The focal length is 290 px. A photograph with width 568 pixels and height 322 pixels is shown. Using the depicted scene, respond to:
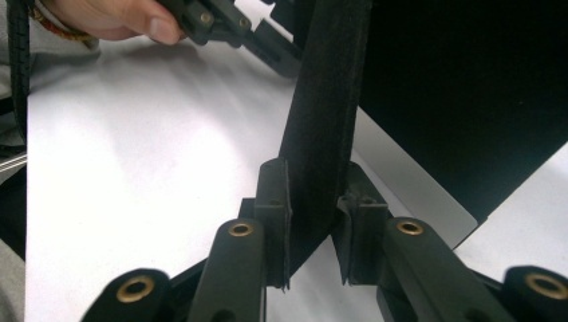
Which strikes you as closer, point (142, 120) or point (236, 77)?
point (142, 120)

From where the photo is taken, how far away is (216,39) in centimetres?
17.7

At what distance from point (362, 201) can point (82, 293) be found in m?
0.139

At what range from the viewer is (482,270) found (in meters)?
0.129

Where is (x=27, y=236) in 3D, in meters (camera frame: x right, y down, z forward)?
(-0.138, 0.041, 0.156)

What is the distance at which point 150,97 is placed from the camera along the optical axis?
0.730ft

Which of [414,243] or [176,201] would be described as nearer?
[414,243]

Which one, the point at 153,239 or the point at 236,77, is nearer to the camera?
the point at 153,239

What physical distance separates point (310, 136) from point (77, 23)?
8.46 inches

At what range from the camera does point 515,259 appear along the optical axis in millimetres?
131

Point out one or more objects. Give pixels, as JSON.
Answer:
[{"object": "panel", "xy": [470, 101]}]

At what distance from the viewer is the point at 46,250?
0.150 metres

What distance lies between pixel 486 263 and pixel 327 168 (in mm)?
100

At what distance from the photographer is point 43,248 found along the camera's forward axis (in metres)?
0.150

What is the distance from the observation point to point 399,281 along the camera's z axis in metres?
0.062

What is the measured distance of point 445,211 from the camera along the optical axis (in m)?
0.147

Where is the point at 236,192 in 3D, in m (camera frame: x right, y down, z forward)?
(-0.026, 0.018, 0.164)

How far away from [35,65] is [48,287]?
0.724ft
